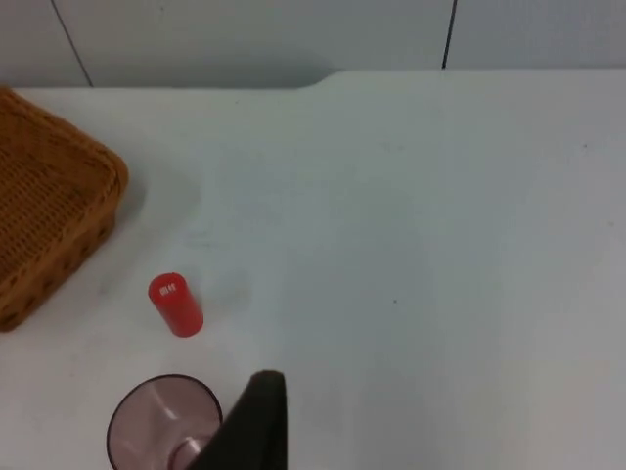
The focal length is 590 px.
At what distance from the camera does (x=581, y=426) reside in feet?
1.45

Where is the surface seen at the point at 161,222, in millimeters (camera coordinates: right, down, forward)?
(-142, -28, 565)

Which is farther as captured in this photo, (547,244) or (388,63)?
(388,63)

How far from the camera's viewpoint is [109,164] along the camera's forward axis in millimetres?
517

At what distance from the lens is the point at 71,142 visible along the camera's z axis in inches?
21.20

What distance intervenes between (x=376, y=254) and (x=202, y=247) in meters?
0.16

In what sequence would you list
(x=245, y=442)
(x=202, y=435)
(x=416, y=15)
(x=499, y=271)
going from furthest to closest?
(x=416, y=15)
(x=499, y=271)
(x=202, y=435)
(x=245, y=442)

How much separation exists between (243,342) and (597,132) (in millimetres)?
406

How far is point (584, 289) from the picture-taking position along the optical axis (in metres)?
0.50

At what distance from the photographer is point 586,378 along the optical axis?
462 millimetres

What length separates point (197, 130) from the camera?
62.9cm

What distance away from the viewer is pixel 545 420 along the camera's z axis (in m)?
0.45

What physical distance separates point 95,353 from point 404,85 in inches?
16.36

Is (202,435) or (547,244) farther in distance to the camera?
(547,244)

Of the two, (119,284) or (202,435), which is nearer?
(202,435)

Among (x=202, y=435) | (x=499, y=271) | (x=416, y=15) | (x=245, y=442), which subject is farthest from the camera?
(x=416, y=15)

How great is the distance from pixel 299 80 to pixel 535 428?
44.4 centimetres

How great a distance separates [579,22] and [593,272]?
26.5 cm

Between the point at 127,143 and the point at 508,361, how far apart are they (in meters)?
0.43

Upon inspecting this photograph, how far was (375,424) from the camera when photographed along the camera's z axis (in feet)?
1.48

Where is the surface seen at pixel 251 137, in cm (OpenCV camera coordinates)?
(-6.2, -11.9, 62.0)

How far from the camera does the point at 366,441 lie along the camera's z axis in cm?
44.4

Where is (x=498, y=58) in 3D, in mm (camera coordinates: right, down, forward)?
(200, -208, 646)
